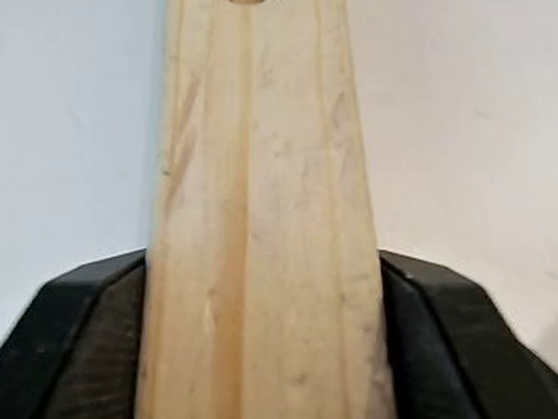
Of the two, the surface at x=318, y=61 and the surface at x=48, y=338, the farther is the surface at x=318, y=61.
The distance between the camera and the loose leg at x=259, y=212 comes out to 87 mm.
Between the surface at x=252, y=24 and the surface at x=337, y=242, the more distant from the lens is the surface at x=252, y=24.
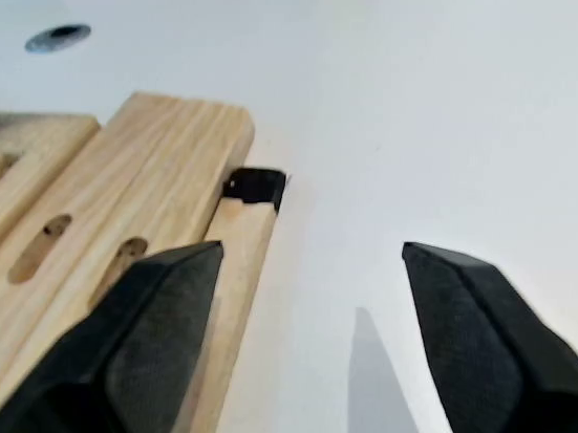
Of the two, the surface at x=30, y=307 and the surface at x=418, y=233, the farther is the surface at x=418, y=233.
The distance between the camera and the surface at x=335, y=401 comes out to 99 mm.
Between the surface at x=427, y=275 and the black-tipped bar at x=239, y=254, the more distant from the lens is the black-tipped bar at x=239, y=254.
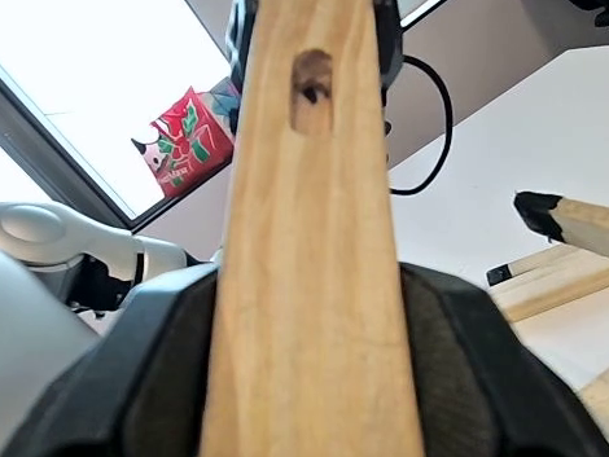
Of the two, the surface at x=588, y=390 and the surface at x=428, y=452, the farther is the surface at x=588, y=390.
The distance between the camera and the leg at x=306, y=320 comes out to 78 mm.
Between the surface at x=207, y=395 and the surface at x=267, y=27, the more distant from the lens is the surface at x=267, y=27.
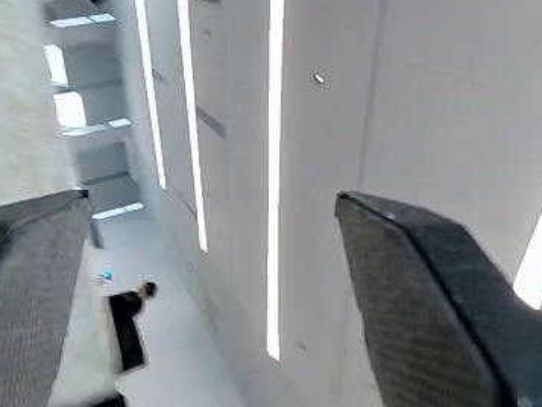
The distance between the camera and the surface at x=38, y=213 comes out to 71 mm.
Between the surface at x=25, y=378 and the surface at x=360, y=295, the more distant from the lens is the surface at x=360, y=295.
